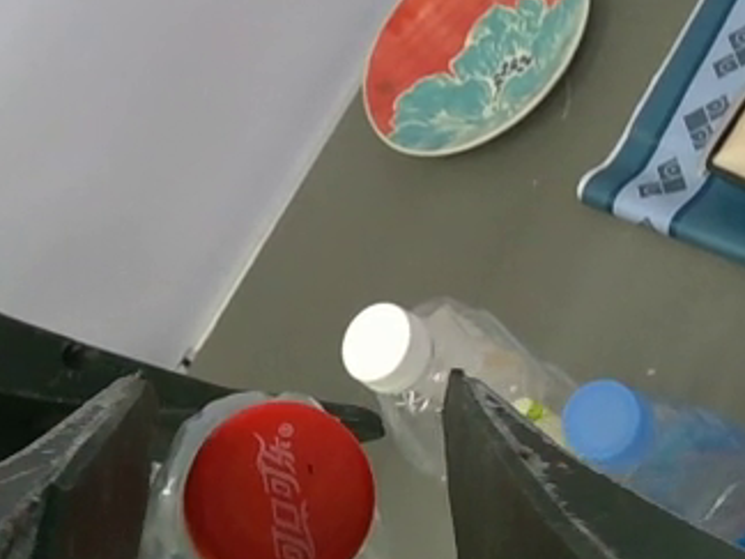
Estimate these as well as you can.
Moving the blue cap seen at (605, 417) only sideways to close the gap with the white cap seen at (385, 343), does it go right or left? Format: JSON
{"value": "left"}

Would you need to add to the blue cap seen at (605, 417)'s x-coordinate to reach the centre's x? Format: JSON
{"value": "no"}

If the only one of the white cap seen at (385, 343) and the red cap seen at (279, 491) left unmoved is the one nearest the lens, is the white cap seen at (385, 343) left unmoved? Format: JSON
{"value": "no"}

